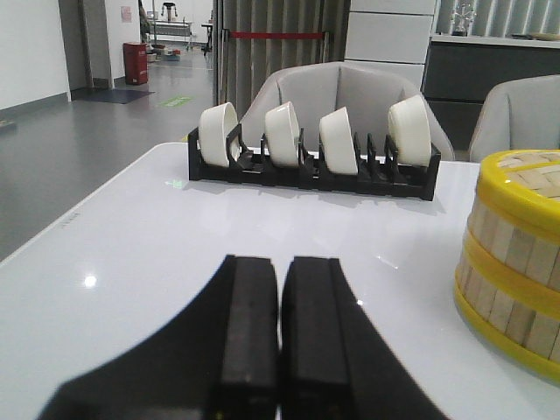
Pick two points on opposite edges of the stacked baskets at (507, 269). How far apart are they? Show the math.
Actual size ≈ 19.3 cm
Endpoints: (507, 150), (507, 353)
Size in the image = 353 - 150 = 203 px
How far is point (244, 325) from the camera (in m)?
0.088
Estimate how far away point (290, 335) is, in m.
0.086
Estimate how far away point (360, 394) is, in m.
0.070
